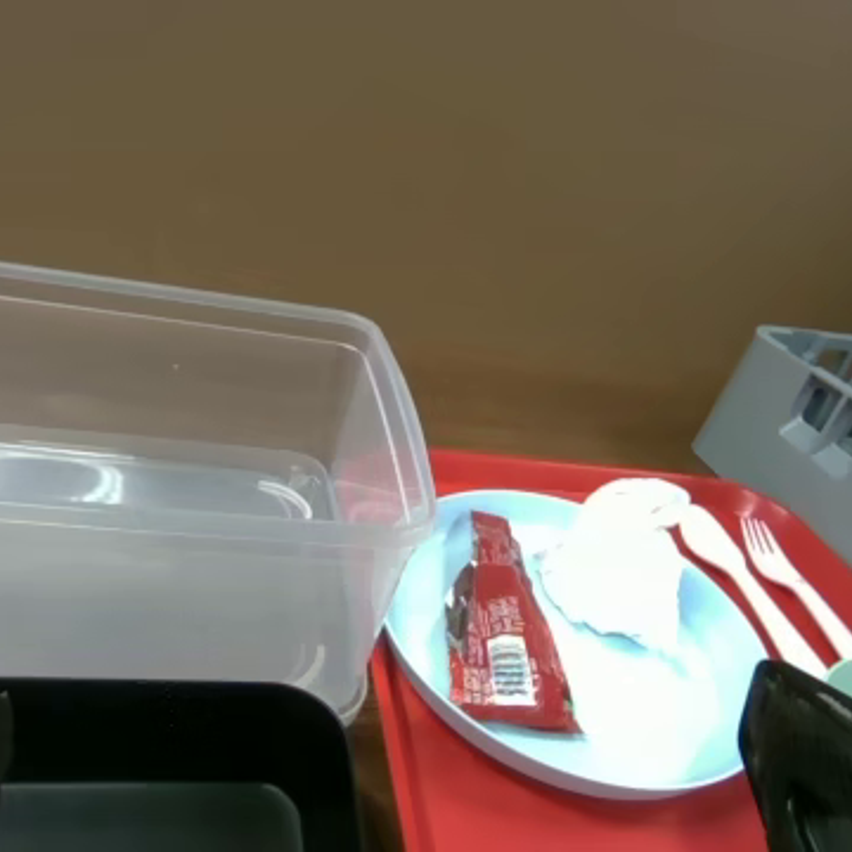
In the left-right direction, how far is the red sachet wrapper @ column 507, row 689 from the fingers?
Looks like 0.055 meters right.
From the wrist camera view, how far is the plate @ column 654, row 701 from the fingertips?
The gap is 0.286 meters.
Distance from the jaw tips to the red sachet wrapper along the approach axis?
0.167 meters ahead.
